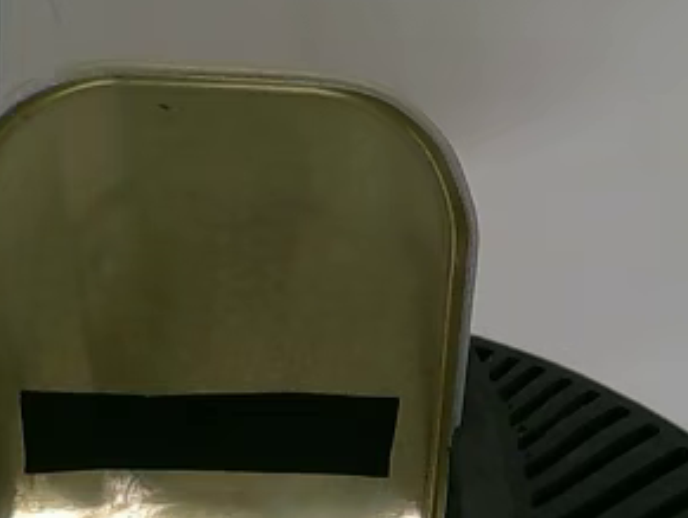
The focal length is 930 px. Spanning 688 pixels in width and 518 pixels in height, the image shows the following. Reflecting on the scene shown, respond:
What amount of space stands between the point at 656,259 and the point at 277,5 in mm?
98

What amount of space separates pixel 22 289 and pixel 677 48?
0.512 ft

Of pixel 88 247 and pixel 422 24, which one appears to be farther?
pixel 422 24

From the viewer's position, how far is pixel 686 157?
0.674 ft

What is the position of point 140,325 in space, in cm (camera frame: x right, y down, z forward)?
(-2.2, 0.7, 9.7)

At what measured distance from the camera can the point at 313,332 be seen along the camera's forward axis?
0.326ft

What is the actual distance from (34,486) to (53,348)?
15mm

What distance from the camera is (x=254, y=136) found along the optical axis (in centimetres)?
9.6

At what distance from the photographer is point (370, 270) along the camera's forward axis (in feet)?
0.325

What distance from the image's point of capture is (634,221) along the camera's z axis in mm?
206

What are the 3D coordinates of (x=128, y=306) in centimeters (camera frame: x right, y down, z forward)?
(-2.3, 0.5, 9.7)

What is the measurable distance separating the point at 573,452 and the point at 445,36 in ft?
0.399

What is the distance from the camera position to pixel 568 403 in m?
0.102

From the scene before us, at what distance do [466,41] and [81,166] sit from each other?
4.76 inches

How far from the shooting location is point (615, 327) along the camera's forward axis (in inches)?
8.23

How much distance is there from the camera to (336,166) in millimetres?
97

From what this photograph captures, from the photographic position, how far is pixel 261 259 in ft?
0.320

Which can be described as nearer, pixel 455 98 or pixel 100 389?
pixel 100 389

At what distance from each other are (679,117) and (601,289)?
0.040 meters

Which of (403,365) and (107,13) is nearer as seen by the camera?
(403,365)

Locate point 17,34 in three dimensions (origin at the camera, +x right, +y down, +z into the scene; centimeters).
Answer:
(-6.6, -4.6, 18.7)
